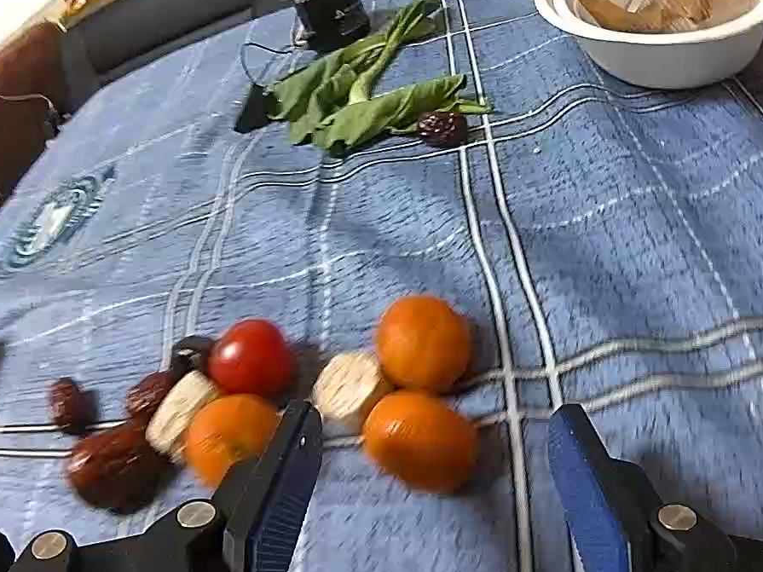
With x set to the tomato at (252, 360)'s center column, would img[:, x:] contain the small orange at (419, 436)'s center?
yes
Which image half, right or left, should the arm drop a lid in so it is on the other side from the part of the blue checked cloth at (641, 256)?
left
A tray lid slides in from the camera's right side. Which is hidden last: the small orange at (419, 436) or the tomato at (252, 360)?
the tomato
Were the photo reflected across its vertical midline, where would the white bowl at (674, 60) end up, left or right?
left
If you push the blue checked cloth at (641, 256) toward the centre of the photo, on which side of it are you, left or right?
right
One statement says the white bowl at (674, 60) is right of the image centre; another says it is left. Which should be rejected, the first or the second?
the second
